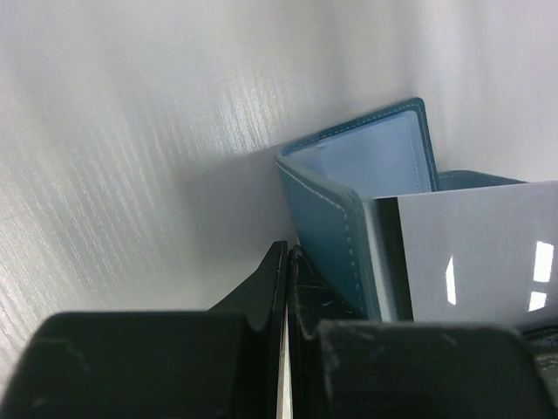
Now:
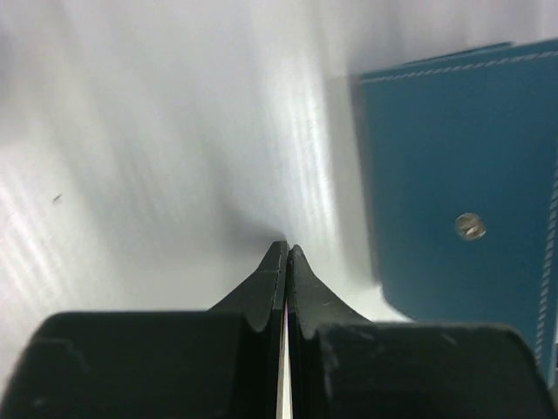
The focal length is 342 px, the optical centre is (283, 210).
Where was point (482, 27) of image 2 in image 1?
[394, 92]
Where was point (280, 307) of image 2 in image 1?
on the gripper
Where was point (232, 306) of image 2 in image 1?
on the gripper
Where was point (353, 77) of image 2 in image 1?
[268, 155]
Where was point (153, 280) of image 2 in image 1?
hidden
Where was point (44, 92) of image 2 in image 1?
out of view
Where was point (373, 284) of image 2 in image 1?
hidden
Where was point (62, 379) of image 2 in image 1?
on the gripper
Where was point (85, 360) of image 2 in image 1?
on the gripper
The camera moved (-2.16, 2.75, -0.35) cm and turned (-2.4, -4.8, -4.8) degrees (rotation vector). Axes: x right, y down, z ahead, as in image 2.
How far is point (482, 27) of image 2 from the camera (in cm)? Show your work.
Same point in image 1: (394, 92)
Lens distortion: small
Without the rotation = (394, 92) rotated by (2.4, 4.8, 4.8) degrees = (439, 83)
Parallax in y = 83 - 27 = 56 px
Pixels from centre = 83 - 210 = -127 px
Depth = (focal length * move down - pixels from centre * move ahead) / parallax = (342 * 2.75 - (-127) * (-0.35)) / 56 = (940.5 - 44.45) / 56 = 896.05 / 56 = 16.0 cm
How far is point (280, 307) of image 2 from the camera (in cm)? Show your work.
Same point in image 1: it moves with the camera, so can't triangulate
Depth: about 8.3 cm
